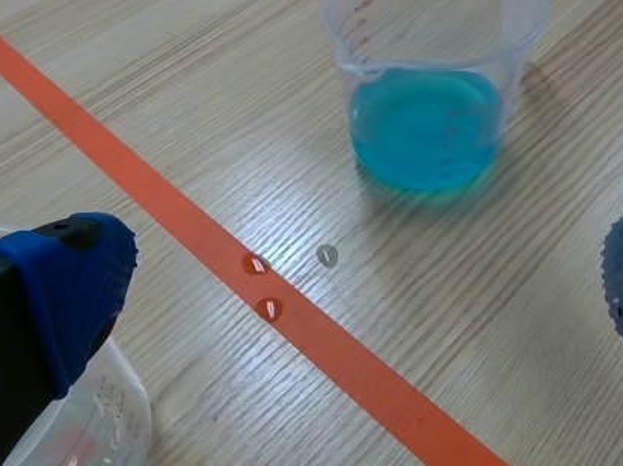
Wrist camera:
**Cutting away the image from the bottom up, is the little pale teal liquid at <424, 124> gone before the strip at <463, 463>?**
no

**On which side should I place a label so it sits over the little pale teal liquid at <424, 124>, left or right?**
right

